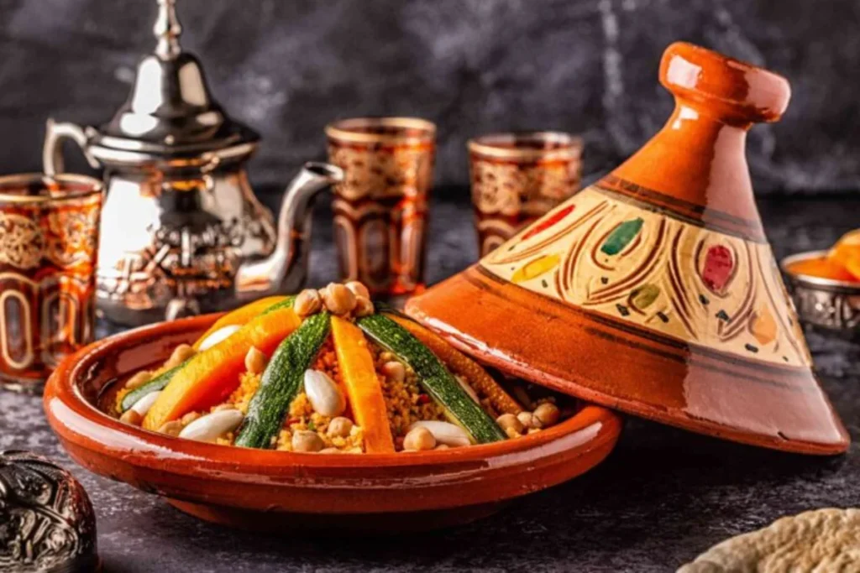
depth of the glazed clay dish @ x=316, y=419: 102 cm.
width (the gold patterned tea glass @ x=383, y=200): 6 cm.
longest side of the red clay pot @ x=302, y=473: 24 cm.
